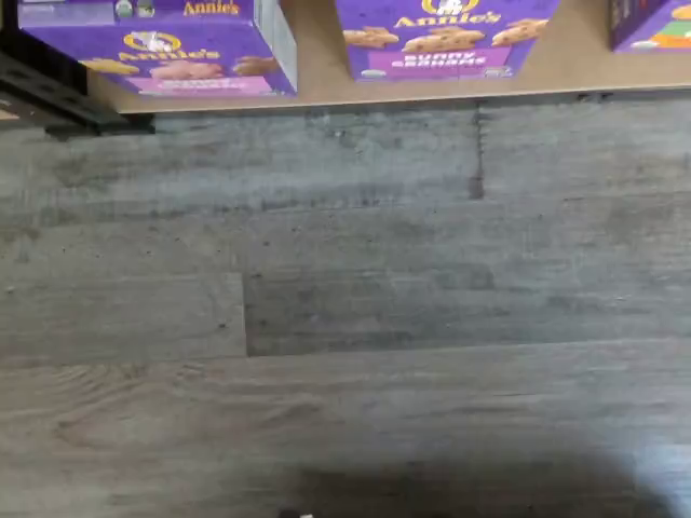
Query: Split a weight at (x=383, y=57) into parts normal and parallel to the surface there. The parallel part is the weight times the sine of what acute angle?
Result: approximately 88 deg
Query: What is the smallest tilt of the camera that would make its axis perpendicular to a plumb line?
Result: approximately 85 deg
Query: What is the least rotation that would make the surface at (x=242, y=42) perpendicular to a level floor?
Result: approximately 2 deg
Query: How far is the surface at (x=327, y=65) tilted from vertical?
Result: approximately 88 deg
